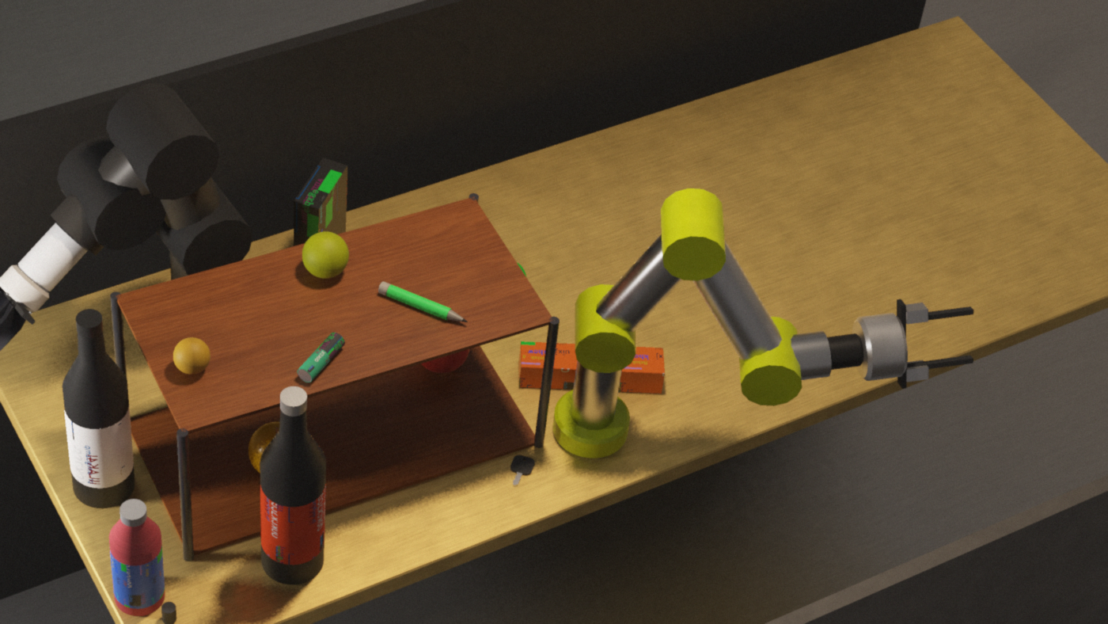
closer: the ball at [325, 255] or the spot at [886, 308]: The ball at [325, 255]
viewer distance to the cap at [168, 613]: 2.67m
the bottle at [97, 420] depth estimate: 2.68m
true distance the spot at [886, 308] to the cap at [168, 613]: 1.09m
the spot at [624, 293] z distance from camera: 2.74m
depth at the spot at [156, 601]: 2.69m
